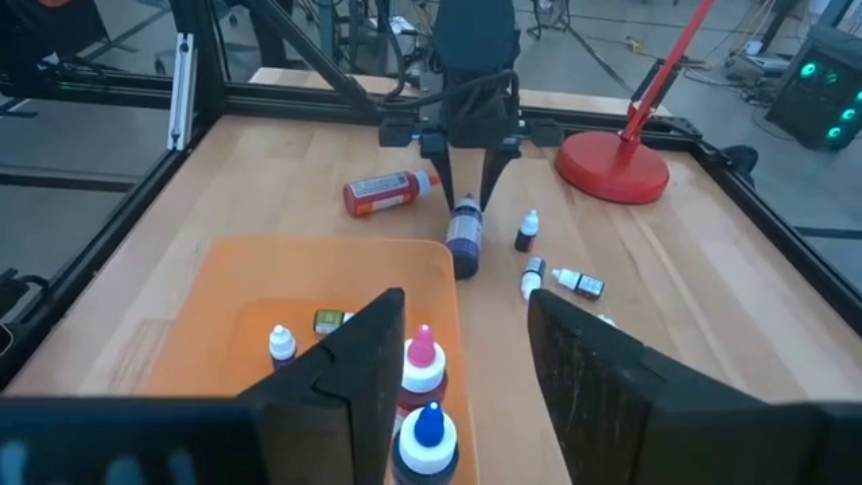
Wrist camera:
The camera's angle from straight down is 49°.
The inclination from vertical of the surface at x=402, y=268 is 1°.
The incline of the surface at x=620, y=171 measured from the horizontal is 3°.
